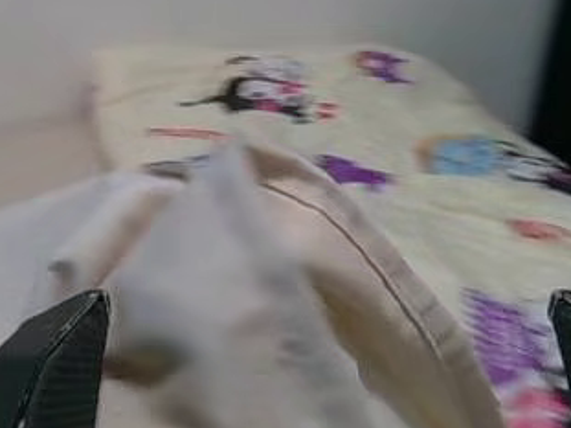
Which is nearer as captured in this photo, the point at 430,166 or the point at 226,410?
the point at 226,410

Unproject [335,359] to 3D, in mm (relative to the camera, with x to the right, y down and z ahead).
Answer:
(8, 23, 118)

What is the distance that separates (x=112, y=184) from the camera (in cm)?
13.6

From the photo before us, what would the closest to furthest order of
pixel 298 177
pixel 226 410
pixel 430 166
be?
pixel 226 410, pixel 298 177, pixel 430 166

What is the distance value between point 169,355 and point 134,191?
0.033m

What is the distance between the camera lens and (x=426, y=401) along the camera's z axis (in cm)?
15.4

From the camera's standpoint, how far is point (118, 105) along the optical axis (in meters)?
1.089

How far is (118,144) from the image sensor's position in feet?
3.341

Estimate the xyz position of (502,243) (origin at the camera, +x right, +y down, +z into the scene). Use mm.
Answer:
(250, 34, 866)

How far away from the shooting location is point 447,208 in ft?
3.007

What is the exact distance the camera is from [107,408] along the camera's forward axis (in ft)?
0.373

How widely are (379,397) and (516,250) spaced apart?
0.744 m

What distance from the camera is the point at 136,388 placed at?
114 mm

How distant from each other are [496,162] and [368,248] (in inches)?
36.31

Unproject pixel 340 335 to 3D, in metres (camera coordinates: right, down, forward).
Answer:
(0.010, 0.023, 0.140)

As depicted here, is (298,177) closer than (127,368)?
No

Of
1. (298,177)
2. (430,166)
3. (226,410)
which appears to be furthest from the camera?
(430,166)

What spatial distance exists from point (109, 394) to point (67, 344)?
2.7 centimetres

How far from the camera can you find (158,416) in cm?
11.2

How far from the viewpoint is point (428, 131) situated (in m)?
1.084

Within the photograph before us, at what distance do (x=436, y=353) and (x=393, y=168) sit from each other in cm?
85.6
